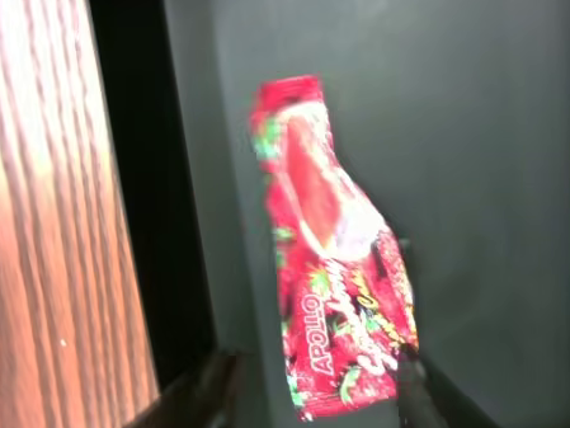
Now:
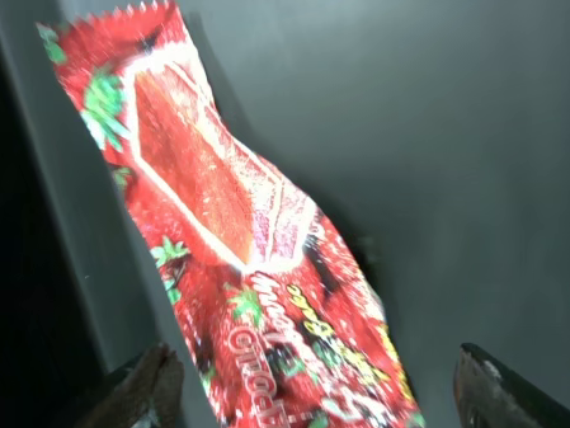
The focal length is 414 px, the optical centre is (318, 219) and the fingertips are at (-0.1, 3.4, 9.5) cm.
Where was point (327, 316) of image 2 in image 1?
[375, 294]
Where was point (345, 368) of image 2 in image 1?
[380, 334]
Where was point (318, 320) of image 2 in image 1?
[368, 296]
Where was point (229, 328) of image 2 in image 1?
[304, 293]
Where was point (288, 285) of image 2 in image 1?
[353, 269]
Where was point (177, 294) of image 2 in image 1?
[282, 261]
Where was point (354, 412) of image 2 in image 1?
[380, 367]
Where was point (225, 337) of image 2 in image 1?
[300, 299]
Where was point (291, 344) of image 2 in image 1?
[344, 313]
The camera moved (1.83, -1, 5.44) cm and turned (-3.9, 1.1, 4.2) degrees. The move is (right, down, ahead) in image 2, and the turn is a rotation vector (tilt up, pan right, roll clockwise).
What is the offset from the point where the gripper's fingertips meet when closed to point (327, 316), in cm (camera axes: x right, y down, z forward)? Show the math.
In image 1: (375, 294)
Lens distortion: small
Corrected for the turn = (375, 294) rotated by (3.9, -1.1, -4.2) degrees = (371, 261)
Shift in y = 261 - 316 = -55 px
Pixels from centre = 261 - 219 = 42 px
Depth = (focal length × move down - pixels from centre × move ahead) / shift = (414 × (-1) - 42 × 5.44) / (-55) = (-414 - 228.48) / (-55) = -642.48 / (-55) = 11.7 cm
Right of the camera = (x - centre x) × depth / focal length = (327 - 318) × 11.7 / 414 = 0.3 cm
Down from the camera = (y - centre y) × depth / focal length = (316 - 219) × 11.7 / 414 = 2.7 cm
Offset = (right, down, depth) - fingertips = (0.3, 2.7, 11.7) - (-0.1, 3.4, 9.5) = (0.4, -0.7, 2.2) cm
Between the fingers? no
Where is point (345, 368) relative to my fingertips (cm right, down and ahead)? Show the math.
In image 1: (380, 334)
Lens distortion: small
Corrected for the turn = (380, 334) rotated by (3.9, -1.1, -4.2) degrees = (378, 299)
Shift in y = 299 - 368 = -69 px
Pixels from centre = 299 - 219 = 80 px
Depth = (focal length × move down - pixels from centre × move ahead) / shift = (414 × (-1) - 80 × 5.44) / (-69) = (-414 - 435.2) / (-69) = -849.2 / (-69) = 12.3 cm
Right of the camera = (x - centre x) × depth / focal length = (345 - 318) × 12.3 / 414 = 0.8 cm
Down from the camera = (y - centre y) × depth / focal length = (368 - 219) × 12.3 / 414 = 4.4 cm
Offset = (right, down, depth) - fingertips = (0.8, 4.4, 12.3) - (-0.1, 3.4, 9.5) = (0.9, 1.0, 2.8) cm
Between the fingers? no
